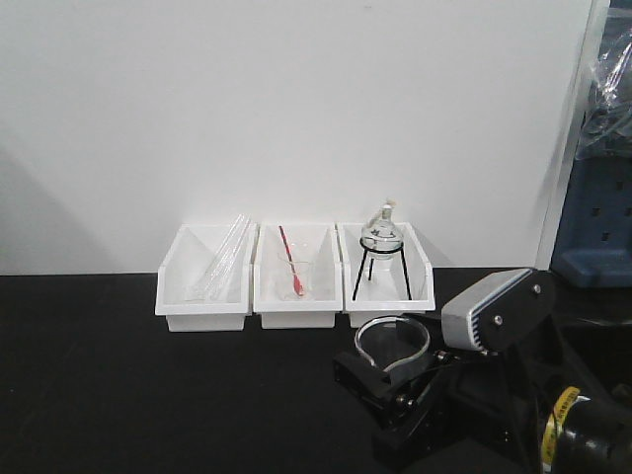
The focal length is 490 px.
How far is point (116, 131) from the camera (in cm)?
93.5
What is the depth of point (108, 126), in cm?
92.8
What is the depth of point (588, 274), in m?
0.961
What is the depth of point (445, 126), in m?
0.944
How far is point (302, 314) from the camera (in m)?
0.847
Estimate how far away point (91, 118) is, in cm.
91.9
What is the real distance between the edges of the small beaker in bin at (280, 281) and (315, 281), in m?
0.070
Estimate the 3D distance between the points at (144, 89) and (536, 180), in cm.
79.5
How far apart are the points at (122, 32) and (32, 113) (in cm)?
23.2
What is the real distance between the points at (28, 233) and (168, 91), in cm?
42.5
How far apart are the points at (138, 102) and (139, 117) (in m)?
0.027
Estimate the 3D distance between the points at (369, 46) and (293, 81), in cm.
15.1
